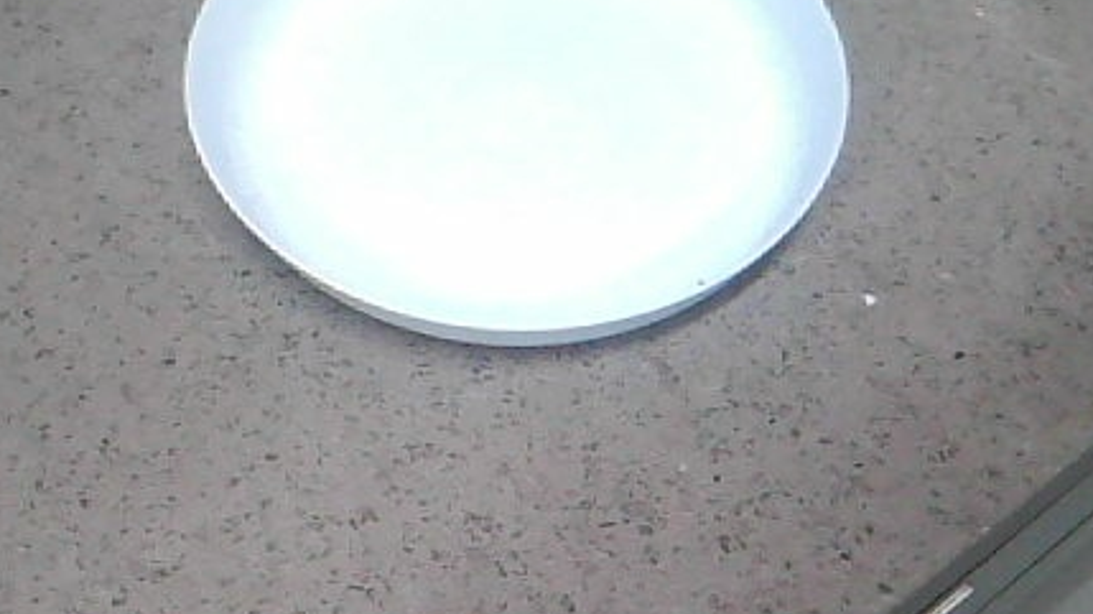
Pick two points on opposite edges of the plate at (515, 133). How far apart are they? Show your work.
Real span ≈ 17.8 cm
Edge pixels: (192, 132), (842, 132)
Span in the image = 842 - 192 = 650 px
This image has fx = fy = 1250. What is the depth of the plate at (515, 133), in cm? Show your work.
Depth = focal length · real span / span in the image = 1250 · 17.8 / 650 = 34.2 cm
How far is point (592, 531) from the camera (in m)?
0.30
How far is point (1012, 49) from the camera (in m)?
0.39
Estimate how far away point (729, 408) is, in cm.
32.1
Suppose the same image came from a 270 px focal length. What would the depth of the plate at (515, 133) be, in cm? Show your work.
Depth = focal length · real span / span in the image = 270 · 17.8 / 650 = 7.4 cm
